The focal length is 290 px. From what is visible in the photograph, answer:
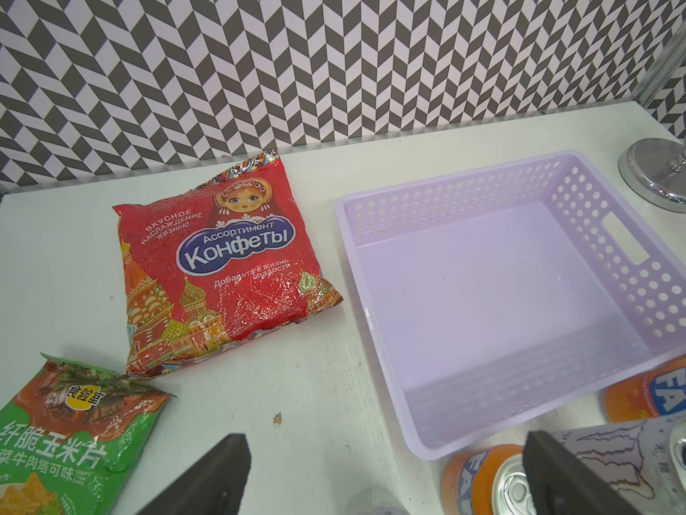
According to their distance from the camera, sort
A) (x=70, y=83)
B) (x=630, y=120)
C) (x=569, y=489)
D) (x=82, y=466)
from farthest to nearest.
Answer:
(x=630, y=120)
(x=70, y=83)
(x=82, y=466)
(x=569, y=489)

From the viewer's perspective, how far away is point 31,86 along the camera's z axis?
0.40 metres

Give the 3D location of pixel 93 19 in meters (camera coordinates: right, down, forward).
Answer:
(-0.270, -0.241, 0.364)

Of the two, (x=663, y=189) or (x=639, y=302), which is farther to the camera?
(x=663, y=189)

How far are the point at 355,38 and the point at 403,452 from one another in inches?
19.25

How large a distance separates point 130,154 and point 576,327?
0.66 m

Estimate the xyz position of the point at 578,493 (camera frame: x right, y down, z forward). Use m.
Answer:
(0.055, 0.051, 0.059)

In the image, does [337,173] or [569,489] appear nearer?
[569,489]

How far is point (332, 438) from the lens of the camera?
0.28 meters

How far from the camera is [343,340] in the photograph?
1.082 ft

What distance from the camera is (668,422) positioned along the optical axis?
15.6 centimetres

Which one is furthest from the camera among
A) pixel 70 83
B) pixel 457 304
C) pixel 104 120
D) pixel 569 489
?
pixel 104 120

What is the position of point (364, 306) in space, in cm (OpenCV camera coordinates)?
(2.2, 4.4, 26.8)

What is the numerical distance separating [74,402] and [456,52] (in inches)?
24.62

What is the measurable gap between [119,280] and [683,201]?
81.9 cm

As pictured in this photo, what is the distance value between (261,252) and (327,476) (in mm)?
222

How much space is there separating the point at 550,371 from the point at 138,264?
466 millimetres

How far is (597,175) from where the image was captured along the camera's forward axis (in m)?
0.35

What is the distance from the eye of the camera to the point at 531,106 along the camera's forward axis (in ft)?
1.85

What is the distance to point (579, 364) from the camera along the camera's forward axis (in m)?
0.30

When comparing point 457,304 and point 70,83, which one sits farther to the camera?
point 70,83

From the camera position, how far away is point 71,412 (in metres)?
0.27

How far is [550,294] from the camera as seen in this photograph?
0.35m
